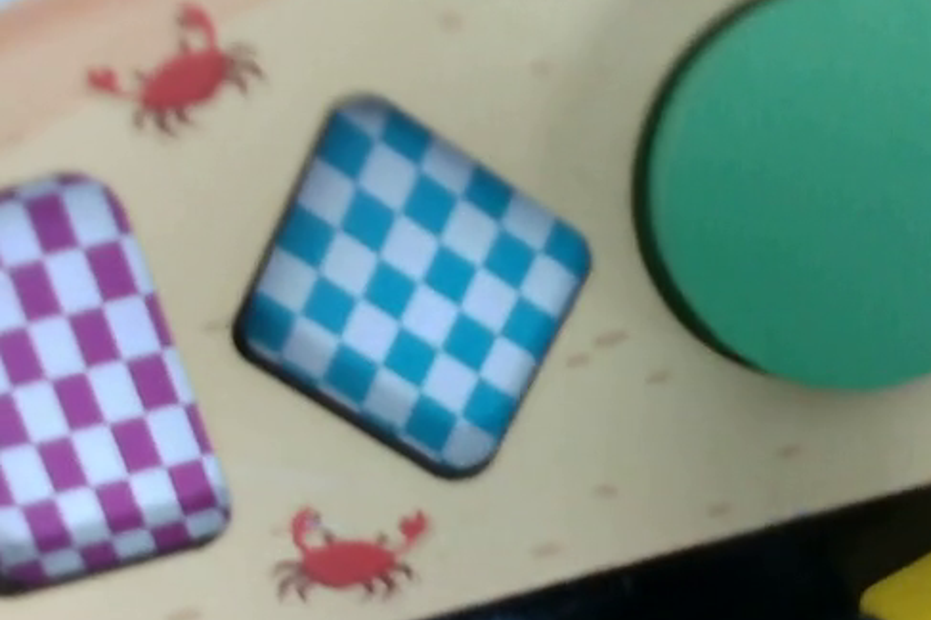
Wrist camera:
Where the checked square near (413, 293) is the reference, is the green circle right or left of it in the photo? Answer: Right.
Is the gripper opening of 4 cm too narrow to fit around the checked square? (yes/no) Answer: No.
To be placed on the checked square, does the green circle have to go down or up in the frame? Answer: Down.
